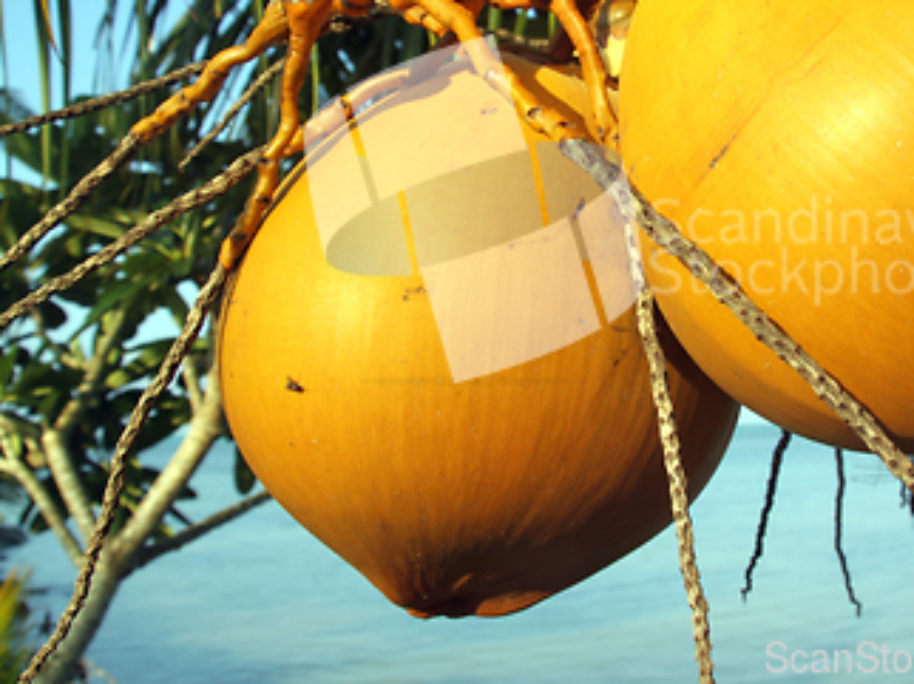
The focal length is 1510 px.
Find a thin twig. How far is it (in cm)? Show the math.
Position in the image: (671, 455)
Opposite edges: (631, 222), (711, 682)
Size in pixels = √((711 - 631)² + (682 - 222)²) = 467 px
Physical size ≈ 15.8 cm
Distance = focal length × physical size / size in pixels = 1510 × 15.8 / 467 = 51.1 cm
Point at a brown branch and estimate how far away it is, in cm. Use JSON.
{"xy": [821, 390], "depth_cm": 48.5}
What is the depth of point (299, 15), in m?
0.617
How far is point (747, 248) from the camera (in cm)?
50.8
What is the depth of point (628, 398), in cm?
60.6
